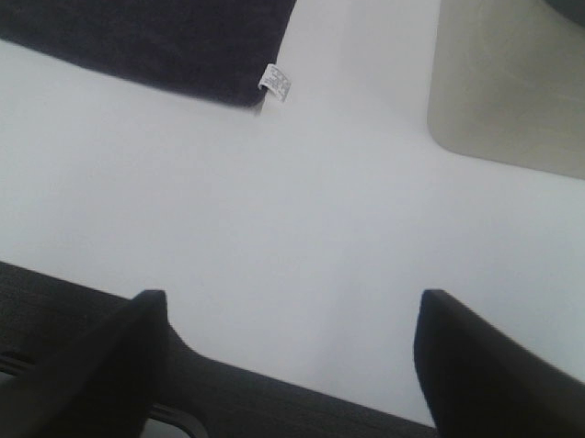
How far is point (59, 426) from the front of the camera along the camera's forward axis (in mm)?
66

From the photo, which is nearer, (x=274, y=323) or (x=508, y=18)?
(x=508, y=18)

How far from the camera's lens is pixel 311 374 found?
14.16 inches

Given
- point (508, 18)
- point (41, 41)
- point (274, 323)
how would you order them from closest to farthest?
point (508, 18)
point (274, 323)
point (41, 41)

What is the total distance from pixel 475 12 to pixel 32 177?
36.4 cm

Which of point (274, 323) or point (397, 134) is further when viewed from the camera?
point (397, 134)

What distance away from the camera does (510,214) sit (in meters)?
0.403

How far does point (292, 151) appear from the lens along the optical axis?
0.405 m

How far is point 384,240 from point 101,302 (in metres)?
0.233

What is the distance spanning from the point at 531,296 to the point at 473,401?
1.107 feet

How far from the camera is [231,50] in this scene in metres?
0.422

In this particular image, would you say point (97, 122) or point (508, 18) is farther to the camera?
point (97, 122)

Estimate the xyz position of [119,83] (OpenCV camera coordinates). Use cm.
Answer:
(-15.5, -12.2, 41.0)

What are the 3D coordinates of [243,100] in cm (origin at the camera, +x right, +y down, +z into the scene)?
(-4.4, -10.7, 41.0)

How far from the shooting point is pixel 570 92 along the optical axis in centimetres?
28.3

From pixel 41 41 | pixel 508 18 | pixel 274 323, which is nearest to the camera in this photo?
pixel 508 18

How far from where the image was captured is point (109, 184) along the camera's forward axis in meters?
0.386

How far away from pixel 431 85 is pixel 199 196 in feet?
0.770

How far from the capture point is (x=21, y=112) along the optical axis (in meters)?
0.397

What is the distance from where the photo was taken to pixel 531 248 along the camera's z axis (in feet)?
1.302

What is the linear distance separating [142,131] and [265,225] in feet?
0.446

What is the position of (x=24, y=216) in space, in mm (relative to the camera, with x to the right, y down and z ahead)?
(-216, -2, 376)
